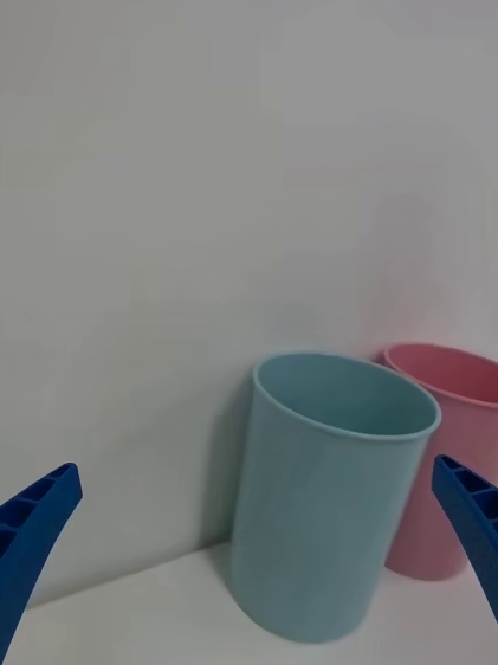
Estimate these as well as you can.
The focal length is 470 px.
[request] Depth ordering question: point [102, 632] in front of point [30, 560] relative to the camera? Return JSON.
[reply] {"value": false}
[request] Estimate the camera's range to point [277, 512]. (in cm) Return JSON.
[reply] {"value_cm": 37.9}
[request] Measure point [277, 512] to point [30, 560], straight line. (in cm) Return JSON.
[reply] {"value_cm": 29.3}
